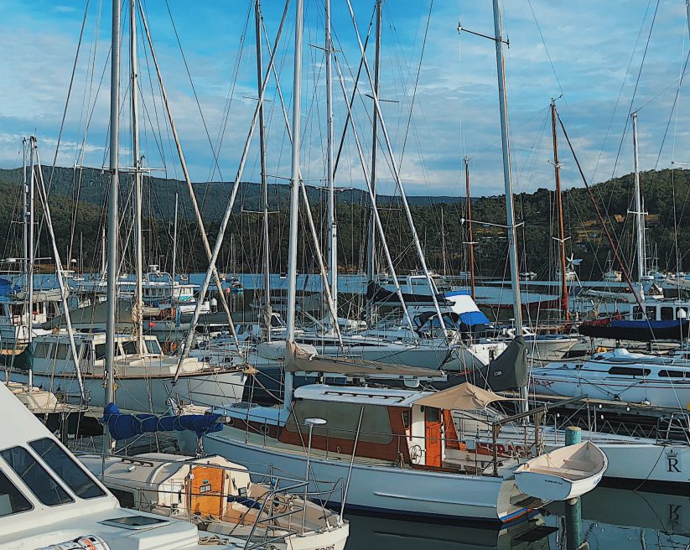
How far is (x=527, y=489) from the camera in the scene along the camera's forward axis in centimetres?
1406

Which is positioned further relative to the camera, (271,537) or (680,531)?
(680,531)

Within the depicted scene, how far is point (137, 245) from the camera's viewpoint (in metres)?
26.9

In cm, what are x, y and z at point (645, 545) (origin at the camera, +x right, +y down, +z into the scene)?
(531, 478, 1446)

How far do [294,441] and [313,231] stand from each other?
537 inches

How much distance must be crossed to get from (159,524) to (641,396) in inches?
742

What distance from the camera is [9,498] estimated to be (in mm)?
8661

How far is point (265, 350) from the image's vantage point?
29522mm

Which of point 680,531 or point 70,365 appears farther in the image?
point 70,365

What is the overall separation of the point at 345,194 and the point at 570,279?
35.8 metres

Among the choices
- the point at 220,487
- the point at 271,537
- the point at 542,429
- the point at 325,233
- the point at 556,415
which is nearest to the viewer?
the point at 271,537

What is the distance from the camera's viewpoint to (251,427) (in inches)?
713

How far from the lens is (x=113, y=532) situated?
853cm

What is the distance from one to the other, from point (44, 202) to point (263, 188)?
987cm

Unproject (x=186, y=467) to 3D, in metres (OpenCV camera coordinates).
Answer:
(-2.19, 2.69, 12.13)

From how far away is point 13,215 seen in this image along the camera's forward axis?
56286 mm

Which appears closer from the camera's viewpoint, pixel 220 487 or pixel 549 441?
pixel 220 487

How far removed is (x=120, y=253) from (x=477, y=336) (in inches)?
651

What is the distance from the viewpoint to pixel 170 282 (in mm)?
63758

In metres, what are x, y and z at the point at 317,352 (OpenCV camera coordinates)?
(-0.82, 2.40, 26.24)

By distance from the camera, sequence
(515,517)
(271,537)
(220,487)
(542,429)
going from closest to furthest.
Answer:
(271,537) < (220,487) < (515,517) < (542,429)

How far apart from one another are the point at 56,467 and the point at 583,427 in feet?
57.6

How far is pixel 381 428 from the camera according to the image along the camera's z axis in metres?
15.8
